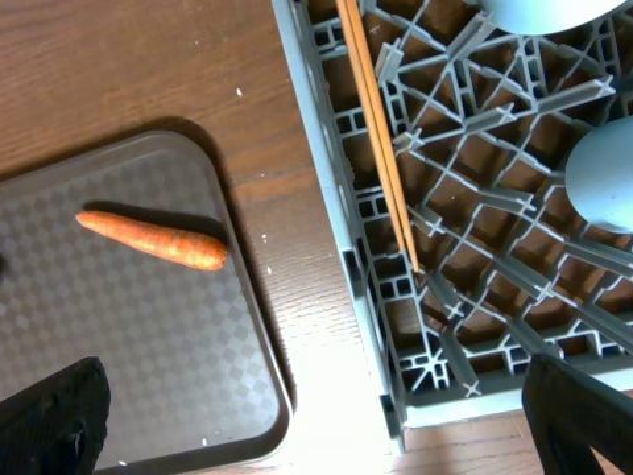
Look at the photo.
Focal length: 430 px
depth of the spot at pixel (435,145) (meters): 0.32
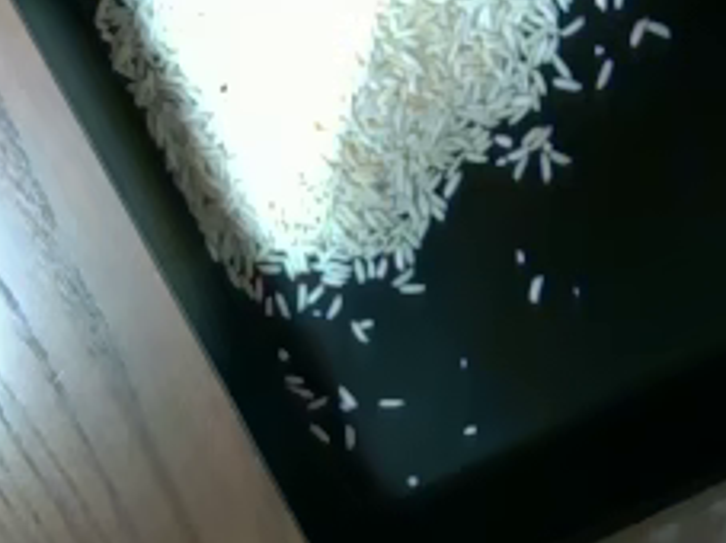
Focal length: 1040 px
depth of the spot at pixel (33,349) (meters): 0.25
